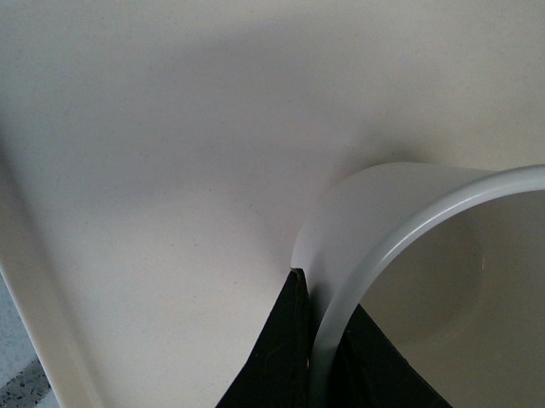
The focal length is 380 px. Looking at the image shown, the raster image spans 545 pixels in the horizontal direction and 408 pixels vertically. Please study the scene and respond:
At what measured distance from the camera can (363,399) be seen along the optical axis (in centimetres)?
6.3

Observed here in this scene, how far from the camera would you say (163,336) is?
0.541ft

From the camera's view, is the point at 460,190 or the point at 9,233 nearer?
the point at 460,190

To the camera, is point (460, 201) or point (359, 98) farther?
point (359, 98)

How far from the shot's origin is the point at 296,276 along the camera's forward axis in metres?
0.09

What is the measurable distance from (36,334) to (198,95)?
11.9cm

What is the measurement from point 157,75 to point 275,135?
55 mm

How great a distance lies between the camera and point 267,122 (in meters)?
0.16

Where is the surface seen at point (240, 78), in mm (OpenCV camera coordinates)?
(-13, -52, 157)

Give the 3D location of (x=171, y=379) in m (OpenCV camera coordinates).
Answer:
(-0.044, 0.077, 0.166)

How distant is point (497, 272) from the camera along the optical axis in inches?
5.67

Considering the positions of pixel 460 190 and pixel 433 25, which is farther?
pixel 433 25

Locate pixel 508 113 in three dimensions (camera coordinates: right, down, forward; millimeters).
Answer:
(101, -39, 160)

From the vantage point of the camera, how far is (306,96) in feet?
0.52

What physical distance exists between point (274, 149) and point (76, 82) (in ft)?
0.29

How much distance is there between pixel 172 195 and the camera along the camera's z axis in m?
0.16

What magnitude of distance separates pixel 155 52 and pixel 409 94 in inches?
4.23

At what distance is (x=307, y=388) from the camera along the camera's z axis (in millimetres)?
74

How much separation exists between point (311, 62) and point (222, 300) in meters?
0.11

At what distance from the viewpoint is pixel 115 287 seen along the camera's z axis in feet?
0.54

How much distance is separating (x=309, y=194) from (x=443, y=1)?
98 mm
